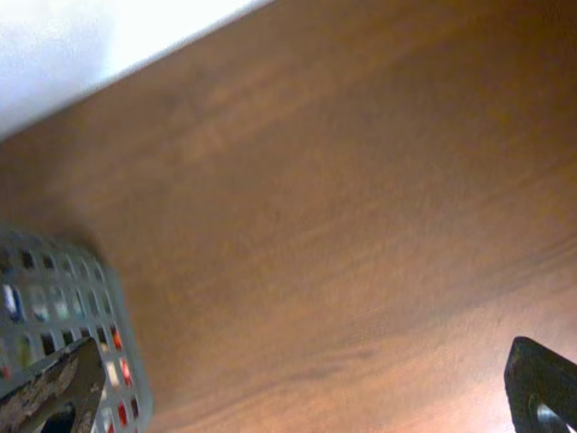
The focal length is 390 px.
Point (476, 178) sits 397 mm from the camera.
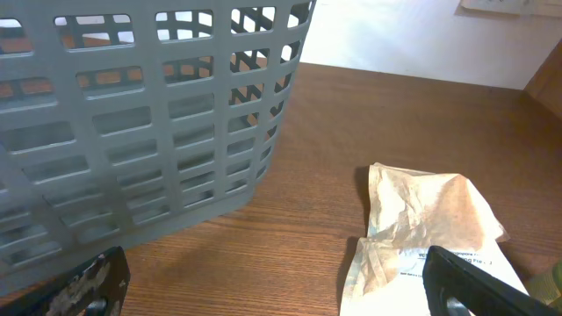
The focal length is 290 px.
Point (176, 234) sits 263 mm from the camera.
